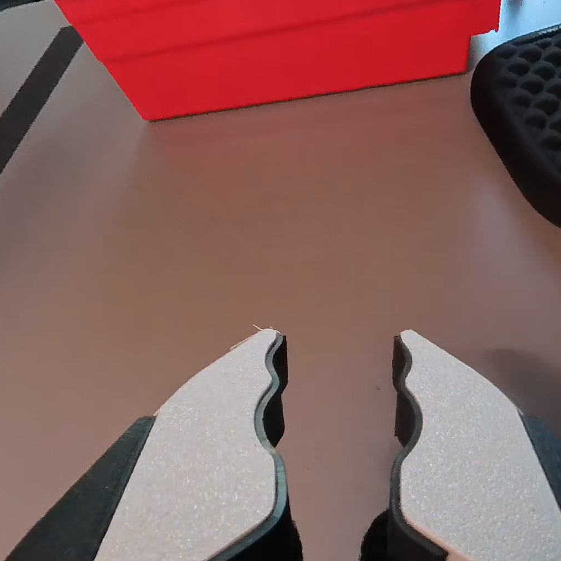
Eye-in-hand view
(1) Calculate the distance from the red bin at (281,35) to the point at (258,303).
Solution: 19.5cm
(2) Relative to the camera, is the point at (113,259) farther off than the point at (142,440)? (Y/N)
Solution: Y
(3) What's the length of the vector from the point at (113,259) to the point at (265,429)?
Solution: 26.5cm
